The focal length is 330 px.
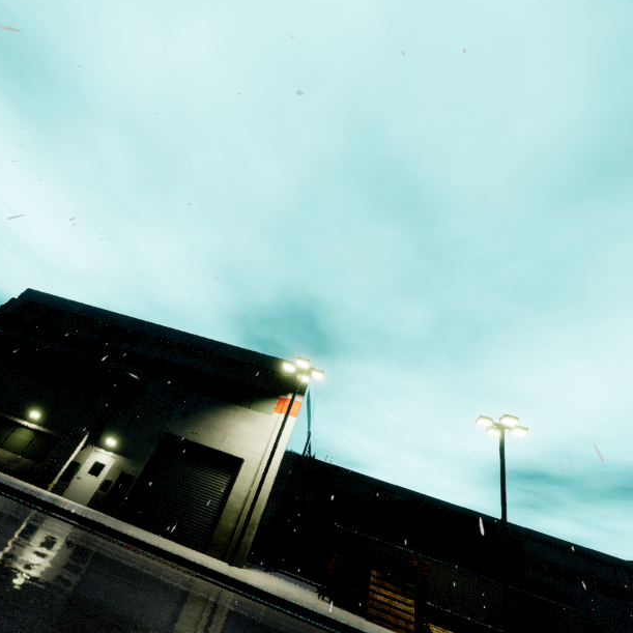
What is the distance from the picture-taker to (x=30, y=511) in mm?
10240

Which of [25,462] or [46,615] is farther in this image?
[25,462]

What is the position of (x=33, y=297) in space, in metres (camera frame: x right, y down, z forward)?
(-21.25, -1.23, 24.99)

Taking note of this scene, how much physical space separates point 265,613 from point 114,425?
15.4 meters

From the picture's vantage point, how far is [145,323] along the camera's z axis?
77.4 ft

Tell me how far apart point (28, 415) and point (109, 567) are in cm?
1820

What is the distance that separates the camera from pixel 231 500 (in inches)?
672

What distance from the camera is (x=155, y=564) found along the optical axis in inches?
371

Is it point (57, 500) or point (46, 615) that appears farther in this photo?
point (57, 500)

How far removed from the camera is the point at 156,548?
1060 cm

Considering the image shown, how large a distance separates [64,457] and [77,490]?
79.2 inches

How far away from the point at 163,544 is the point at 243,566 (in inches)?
196

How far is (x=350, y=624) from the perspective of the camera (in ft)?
33.1

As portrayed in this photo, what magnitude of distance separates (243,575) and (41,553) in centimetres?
875

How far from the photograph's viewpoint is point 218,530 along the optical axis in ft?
53.4

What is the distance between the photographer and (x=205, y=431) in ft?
63.1

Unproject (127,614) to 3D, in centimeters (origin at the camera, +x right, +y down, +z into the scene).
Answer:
(-258, 411, 450)

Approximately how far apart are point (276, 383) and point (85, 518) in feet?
37.9

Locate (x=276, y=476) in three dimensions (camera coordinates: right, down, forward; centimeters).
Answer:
(-219, 871, 1777)

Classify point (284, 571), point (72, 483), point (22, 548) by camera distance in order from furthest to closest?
point (284, 571) → point (72, 483) → point (22, 548)

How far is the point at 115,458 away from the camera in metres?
18.4

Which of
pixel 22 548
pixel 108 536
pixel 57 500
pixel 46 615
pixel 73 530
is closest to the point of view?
pixel 46 615

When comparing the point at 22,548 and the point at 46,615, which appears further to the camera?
the point at 22,548
